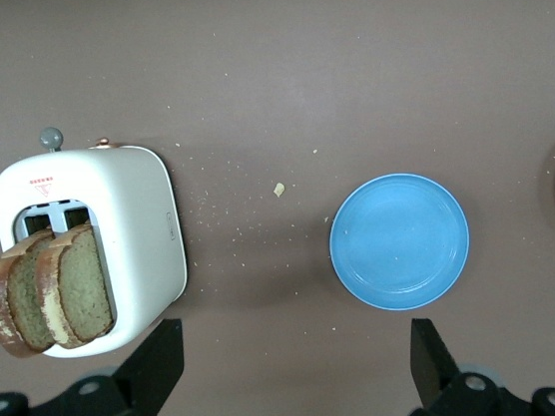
wrist camera vertical offset from the gripper axis to the toaster at pixel (x=112, y=186)
(in centimetres) No need to be exact.
Answer: up by 4 cm
find the forward offset of the slice at pixel (x=70, y=276) from the fingertips along the tool axis
(in centimetres) No need to be exact.
Answer: 19 cm
How far does the TCP still need to travel forward to reach the level of the toaster at pixel (x=112, y=186)? (in centimetres) No need to be exact.
Answer: 24 cm
